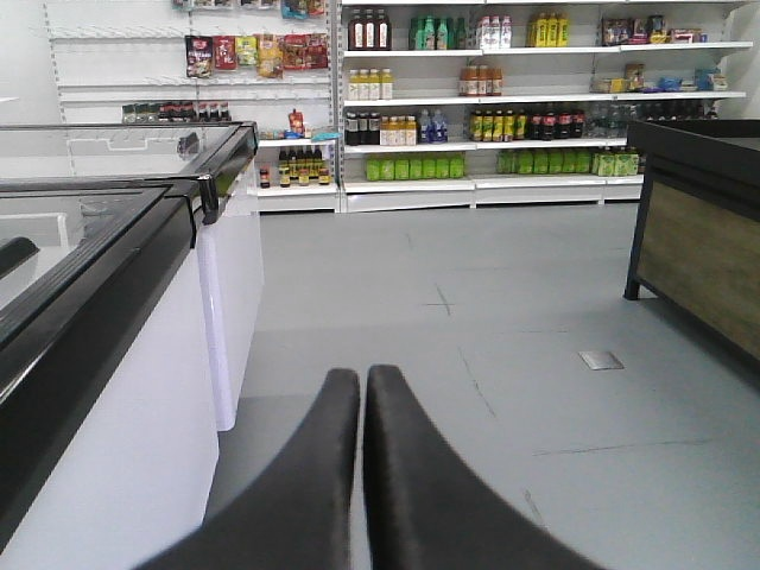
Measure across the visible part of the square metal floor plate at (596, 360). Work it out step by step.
Actual size ≈ 12.6 cm
Edges: (582, 360), (619, 360)
Apparent size = 619 - 582 = 37 px
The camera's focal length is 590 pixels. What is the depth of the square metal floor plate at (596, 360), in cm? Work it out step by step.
Depth = focal length × actual size / apparent size = 590 × 12.6 / 37 = 200.9 cm
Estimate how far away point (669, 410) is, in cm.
176.1
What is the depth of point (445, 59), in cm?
397.7
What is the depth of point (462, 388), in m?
1.87
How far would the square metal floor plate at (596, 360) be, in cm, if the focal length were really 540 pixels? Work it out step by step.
Depth = focal length × actual size / apparent size = 540 × 12.6 / 37 = 183.9 cm
